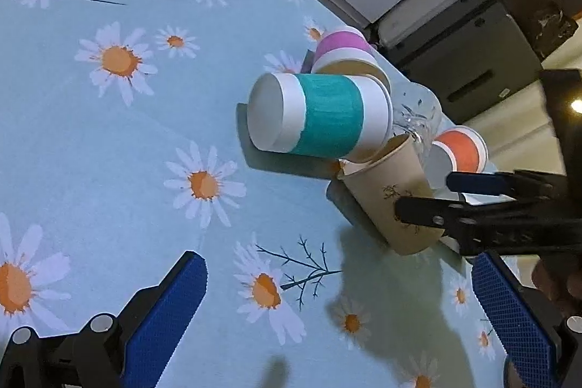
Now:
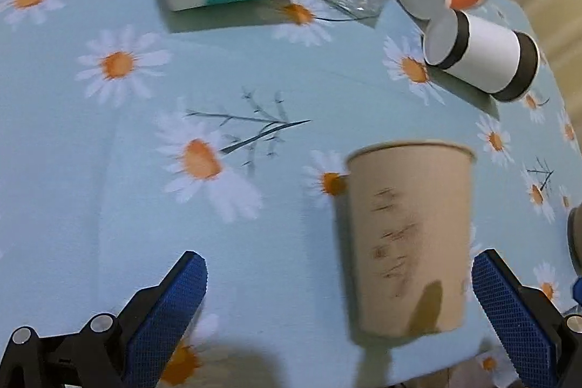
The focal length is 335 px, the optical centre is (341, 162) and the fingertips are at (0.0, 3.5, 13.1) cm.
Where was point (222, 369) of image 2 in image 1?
out of view
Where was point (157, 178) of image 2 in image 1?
[232, 299]
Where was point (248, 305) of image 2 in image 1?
out of view
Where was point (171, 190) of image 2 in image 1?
[242, 311]
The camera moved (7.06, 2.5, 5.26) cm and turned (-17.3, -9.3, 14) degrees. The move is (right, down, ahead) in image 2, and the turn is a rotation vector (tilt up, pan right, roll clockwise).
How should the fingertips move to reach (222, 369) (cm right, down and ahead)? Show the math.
In image 1: out of view, so can't triangulate
Depth by eye ≈ 12.5 cm
Right of the camera ≈ -5.5 cm
Down from the camera ≈ 9.6 cm
Offset = (right, down, depth) - fingertips = (-5.5, 9.6, 12.5) - (0.0, 3.5, 13.1) = (-5.5, 6.1, -0.6) cm
If I closed now, would that point be between the fingertips? no
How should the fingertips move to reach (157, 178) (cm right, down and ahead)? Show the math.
In image 1: (232, 299)
Lens distortion: too large to triangulate
Depth by eye ≈ 14.4 cm
Right of the camera ≈ -8.9 cm
Down from the camera ≈ 0.8 cm
Offset = (right, down, depth) - fingertips = (-8.9, 0.8, 14.4) - (0.0, 3.5, 13.1) = (-8.9, -2.7, 1.3) cm
If I closed now, would that point be between the fingertips? no
